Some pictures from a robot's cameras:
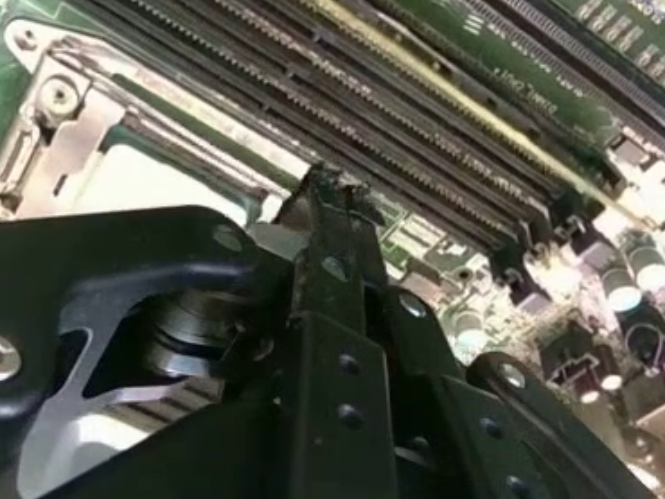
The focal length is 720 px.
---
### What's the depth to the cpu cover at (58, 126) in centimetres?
~16.7 centimeters.

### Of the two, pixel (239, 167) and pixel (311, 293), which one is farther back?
Pixel (239, 167).

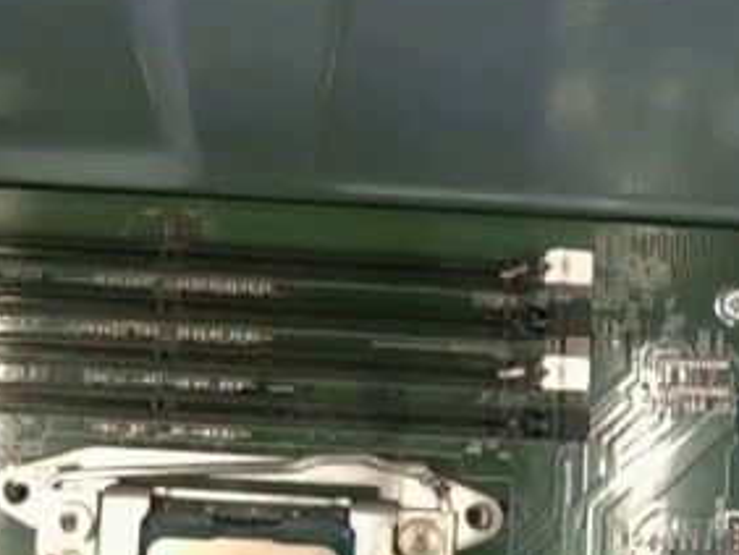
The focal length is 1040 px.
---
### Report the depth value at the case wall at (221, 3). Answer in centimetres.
~13.0 centimeters.

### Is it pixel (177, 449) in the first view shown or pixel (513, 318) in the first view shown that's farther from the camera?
Pixel (513, 318) in the first view shown.

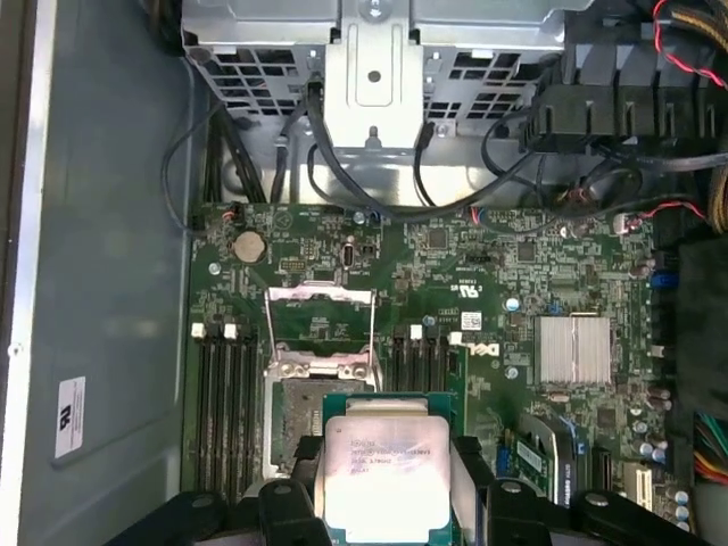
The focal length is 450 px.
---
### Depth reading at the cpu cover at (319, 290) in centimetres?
~24.7 centimeters.

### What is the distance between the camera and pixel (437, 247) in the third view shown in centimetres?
~29.6 centimeters.

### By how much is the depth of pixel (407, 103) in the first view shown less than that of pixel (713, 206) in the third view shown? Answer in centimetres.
8.8 centimeters.

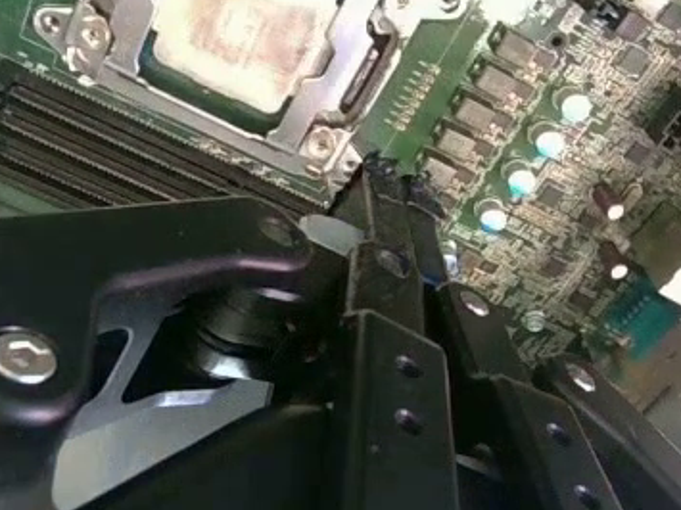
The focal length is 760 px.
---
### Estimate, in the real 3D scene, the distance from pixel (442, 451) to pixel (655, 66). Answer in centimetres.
~16.9 centimeters.

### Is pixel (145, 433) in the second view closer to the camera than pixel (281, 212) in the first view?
No.

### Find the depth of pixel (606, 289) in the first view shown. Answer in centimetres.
~19.4 centimeters.

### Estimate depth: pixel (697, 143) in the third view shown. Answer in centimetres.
~22.9 centimeters.

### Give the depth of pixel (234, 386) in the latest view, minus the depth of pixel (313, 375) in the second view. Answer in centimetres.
-10.1 centimeters.

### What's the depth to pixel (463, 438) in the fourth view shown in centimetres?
~10.3 centimeters.

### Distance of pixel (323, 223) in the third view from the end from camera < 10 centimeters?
No.

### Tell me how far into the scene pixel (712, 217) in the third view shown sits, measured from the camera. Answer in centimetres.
~25.1 centimeters.

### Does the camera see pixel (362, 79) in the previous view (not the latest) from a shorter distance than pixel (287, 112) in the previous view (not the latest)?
Yes.

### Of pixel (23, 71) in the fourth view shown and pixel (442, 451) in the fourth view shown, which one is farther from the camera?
Pixel (23, 71) in the fourth view shown.

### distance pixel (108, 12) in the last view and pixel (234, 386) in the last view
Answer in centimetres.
~13.4 centimeters.

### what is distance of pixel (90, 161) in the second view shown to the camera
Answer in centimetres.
~20.6 centimeters.

